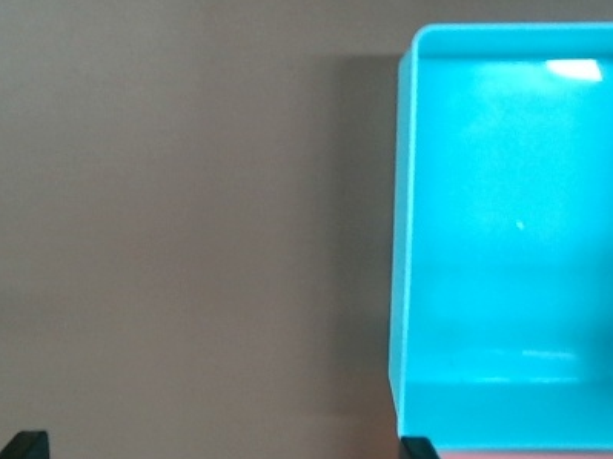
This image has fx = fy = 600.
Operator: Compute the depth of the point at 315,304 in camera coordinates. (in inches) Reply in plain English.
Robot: The z-distance from the camera to the point at 315,304 is 21.7 in.
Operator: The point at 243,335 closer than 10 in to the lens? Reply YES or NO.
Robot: NO.
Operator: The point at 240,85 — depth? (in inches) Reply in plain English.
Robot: The distance from the camera to the point at 240,85 is 20.2 in.
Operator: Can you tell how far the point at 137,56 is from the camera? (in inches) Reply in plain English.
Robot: The point at 137,56 is at a depth of 19.8 in.
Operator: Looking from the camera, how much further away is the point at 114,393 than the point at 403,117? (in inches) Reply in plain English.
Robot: Compared with the point at 403,117, the point at 114,393 is farther from the lens by 3.1 in.
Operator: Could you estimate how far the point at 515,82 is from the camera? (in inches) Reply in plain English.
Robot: The point at 515,82 sits 20.6 in from the camera.
